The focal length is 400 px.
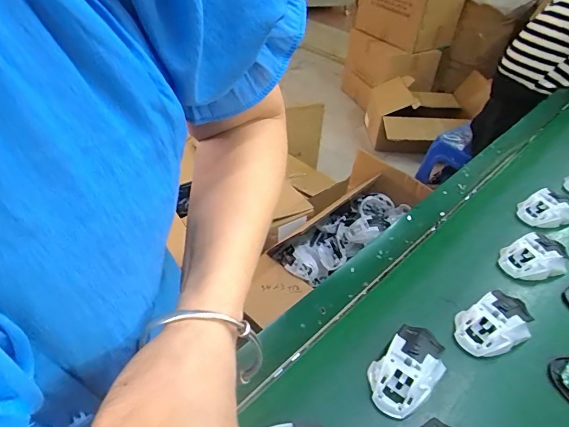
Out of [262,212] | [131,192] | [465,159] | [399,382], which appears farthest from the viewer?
[465,159]

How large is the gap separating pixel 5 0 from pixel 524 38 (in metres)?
1.336

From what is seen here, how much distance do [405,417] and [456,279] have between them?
269mm

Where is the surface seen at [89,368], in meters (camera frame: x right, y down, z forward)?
(-0.092, 0.073, 0.190)

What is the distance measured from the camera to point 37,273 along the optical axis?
146 millimetres

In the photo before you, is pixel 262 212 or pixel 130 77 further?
pixel 262 212

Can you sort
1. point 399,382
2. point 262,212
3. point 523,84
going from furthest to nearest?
point 523,84
point 399,382
point 262,212

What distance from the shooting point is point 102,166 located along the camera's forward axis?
148 millimetres

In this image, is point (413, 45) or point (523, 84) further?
point (413, 45)

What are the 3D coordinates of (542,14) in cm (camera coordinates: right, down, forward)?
(71.2, -54.9, 111.0)

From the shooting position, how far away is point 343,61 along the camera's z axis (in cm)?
248.5

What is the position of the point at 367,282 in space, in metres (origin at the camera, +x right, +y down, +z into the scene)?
(0.117, 0.097, 0.565)

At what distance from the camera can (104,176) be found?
150 mm

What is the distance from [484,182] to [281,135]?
613 millimetres

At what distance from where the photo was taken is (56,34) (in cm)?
13.0

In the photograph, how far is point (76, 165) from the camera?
0.459ft

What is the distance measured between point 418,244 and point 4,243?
59.0cm

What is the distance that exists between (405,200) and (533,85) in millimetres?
493

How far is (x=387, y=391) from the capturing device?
0.442 m

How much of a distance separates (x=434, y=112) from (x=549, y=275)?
1522mm

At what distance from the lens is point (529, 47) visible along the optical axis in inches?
43.55

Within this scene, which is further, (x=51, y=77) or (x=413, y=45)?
(x=413, y=45)

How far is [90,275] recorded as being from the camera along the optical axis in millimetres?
159
